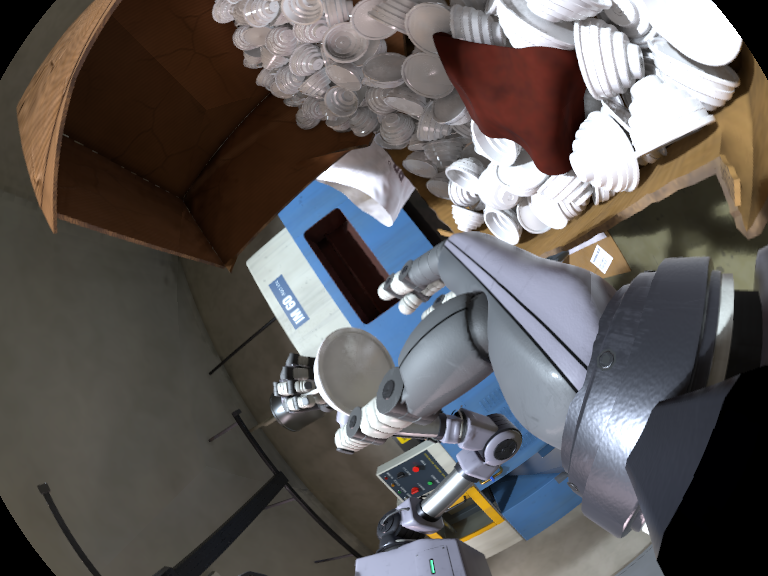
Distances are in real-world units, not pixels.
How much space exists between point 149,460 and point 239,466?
102.2 centimetres

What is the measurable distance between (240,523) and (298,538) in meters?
1.276

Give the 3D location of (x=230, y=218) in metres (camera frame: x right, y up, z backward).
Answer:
(-0.365, 0.165, -0.538)

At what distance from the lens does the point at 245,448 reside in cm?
225.1

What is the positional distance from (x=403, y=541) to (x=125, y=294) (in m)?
3.240

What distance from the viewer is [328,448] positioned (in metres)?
2.593

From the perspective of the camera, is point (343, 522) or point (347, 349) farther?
point (343, 522)

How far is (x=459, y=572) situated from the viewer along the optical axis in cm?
26.1

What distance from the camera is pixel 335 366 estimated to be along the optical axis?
0.187m

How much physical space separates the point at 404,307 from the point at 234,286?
3355 millimetres

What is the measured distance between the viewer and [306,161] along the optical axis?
1.849 feet

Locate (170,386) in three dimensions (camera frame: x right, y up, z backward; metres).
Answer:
(-2.128, -0.982, -1.885)

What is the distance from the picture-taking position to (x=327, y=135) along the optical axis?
600mm

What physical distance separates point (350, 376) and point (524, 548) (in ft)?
10.294

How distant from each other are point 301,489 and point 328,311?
2.485 m

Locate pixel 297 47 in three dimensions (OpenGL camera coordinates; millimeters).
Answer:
(-157, 435, -316)

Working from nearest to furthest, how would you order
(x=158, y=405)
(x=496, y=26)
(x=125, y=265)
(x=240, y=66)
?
1. (x=496, y=26)
2. (x=240, y=66)
3. (x=158, y=405)
4. (x=125, y=265)

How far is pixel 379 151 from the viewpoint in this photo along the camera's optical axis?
813 millimetres

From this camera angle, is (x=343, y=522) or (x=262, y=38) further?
(x=343, y=522)

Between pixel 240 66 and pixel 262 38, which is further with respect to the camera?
pixel 240 66

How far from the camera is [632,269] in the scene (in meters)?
0.565

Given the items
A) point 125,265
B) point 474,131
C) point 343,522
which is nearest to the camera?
point 474,131

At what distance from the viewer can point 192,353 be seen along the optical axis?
246.7 centimetres
